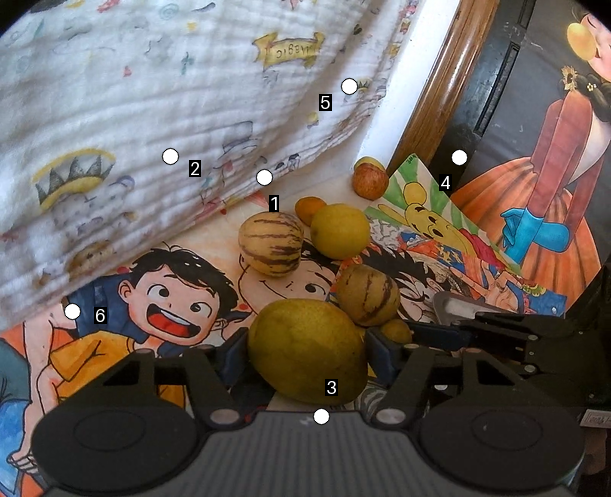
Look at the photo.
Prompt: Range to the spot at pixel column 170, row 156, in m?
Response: approximately 0.122 m

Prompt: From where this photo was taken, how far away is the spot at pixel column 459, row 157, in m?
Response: approximately 0.662 m

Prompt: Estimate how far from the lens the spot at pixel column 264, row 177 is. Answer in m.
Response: approximately 0.239 m

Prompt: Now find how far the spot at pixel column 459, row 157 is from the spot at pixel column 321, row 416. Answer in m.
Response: approximately 0.804 m

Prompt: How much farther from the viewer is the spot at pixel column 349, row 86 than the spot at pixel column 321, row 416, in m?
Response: approximately 0.206 m

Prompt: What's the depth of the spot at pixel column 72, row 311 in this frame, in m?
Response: approximately 0.121 m

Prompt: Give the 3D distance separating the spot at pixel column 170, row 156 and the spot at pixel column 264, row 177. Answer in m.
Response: approximately 0.123 m

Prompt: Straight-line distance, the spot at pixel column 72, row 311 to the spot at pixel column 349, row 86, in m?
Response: approximately 0.322 m

